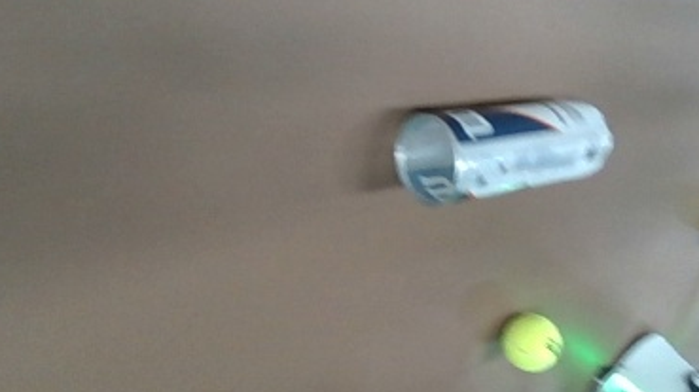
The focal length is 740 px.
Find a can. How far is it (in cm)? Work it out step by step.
Location: (480, 152)
Edges: (497, 105), (510, 191)
Span in pixels = √((510 − 497)² + (191 − 105)²) = 87 px
True span ≈ 7.7 cm
Distance from the camera = focal length × true span ÷ span in pixels = 740 × 7.7 ÷ 87 = 65.5 cm
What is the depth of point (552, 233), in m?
0.85
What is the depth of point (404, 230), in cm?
68.2
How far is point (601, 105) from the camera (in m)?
0.80
